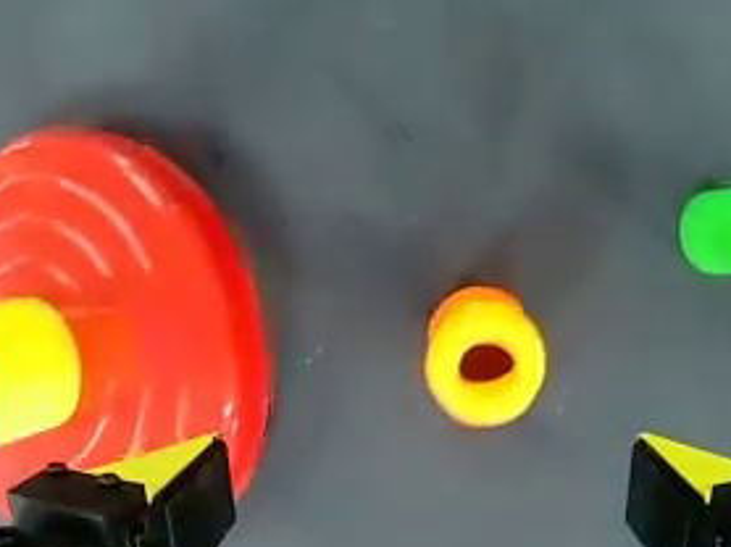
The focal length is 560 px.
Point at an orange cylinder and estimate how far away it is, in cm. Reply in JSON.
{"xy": [485, 366], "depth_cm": 13.1}
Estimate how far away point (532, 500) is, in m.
0.18
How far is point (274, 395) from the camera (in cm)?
18.0
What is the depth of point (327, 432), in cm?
18.0
